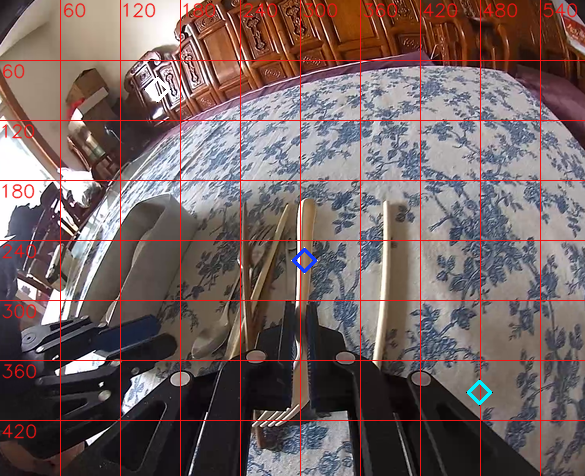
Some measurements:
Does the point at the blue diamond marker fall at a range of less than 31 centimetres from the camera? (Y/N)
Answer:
Y.
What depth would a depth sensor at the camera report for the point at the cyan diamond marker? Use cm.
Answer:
8.7
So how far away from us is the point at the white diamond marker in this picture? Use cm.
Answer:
128.5
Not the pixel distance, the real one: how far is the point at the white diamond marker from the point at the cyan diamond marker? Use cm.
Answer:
198.2
